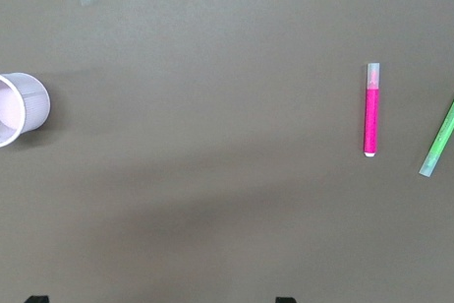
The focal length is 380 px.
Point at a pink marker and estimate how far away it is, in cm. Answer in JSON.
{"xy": [371, 120], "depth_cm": 53.7}
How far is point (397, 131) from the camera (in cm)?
54.9
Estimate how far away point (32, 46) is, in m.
0.516
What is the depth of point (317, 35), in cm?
51.7
